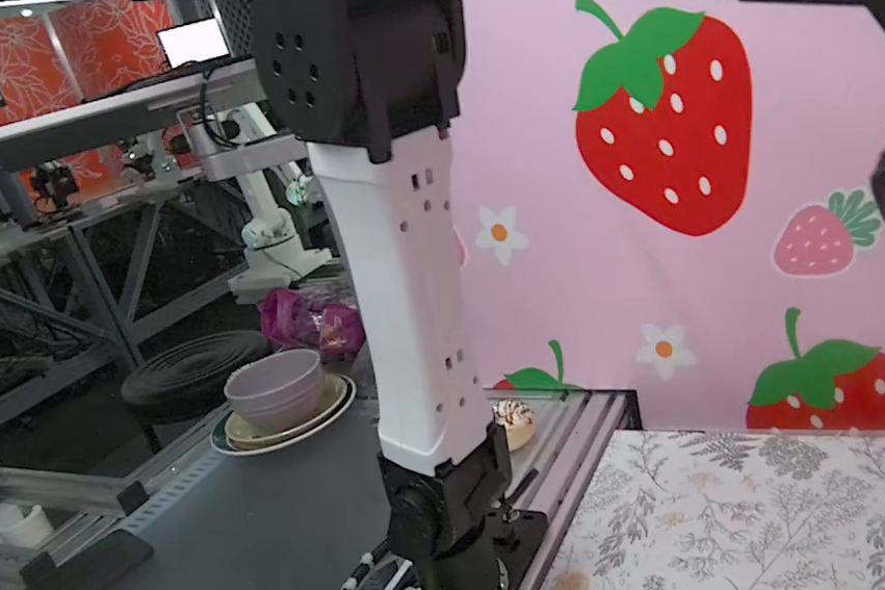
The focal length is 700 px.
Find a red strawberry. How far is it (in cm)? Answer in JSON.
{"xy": [664, 88], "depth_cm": 62.3}
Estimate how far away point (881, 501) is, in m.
0.557
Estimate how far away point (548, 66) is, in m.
0.651
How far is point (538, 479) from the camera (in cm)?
68.0
